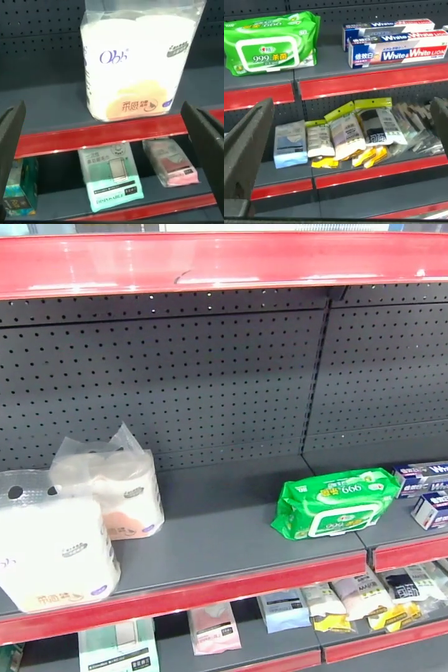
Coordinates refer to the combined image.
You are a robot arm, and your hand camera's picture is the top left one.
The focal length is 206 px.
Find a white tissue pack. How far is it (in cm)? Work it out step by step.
Location: (136, 59)
Opposite edges: (84, 61), (186, 61)
Size in the image = 186 − 84 = 102 px
True size ≈ 15.5 cm
Depth = focal length × true size ÷ size in the image = 206 × 15.5 ÷ 102 = 31.3 cm
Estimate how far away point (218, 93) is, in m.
0.404
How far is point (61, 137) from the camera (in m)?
0.348
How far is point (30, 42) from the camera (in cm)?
51.4
